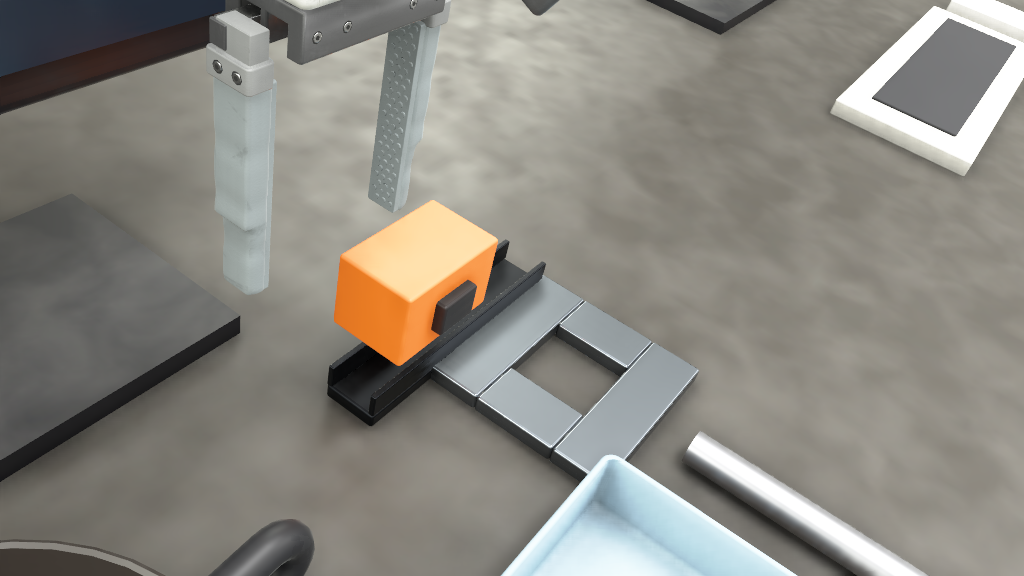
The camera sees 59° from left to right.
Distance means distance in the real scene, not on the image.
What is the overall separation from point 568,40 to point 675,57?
123mm

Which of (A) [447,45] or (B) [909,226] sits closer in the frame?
(B) [909,226]

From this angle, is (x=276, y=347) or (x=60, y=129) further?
(x=60, y=129)

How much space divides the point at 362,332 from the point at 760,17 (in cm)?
84.3

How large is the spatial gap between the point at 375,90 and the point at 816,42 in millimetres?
600

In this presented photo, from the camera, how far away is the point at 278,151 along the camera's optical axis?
0.715m

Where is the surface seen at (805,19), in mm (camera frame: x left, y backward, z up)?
(-381, -1175, 348)

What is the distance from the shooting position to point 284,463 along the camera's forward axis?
0.496m

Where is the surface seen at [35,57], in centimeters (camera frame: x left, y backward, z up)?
(19.8, -37.7, 9.6)

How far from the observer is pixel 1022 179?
3.118 feet

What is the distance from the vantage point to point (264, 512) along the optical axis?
1.545 ft

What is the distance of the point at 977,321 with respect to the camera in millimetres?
736

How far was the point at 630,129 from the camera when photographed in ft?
2.817

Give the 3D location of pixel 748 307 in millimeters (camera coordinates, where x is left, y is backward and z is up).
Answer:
(-179, -687, -15)

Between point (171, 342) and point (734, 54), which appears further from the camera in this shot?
point (734, 54)

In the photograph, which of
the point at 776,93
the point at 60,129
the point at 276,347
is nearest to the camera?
the point at 276,347

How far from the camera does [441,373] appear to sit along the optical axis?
555 mm

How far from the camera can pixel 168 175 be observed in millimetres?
664

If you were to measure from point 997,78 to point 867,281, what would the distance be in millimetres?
530

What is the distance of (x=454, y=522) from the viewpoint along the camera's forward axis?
49.0 cm

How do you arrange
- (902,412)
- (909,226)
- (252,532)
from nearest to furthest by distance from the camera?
1. (252,532)
2. (902,412)
3. (909,226)

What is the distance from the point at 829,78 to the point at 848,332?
1.524 feet

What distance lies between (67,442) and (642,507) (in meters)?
0.308
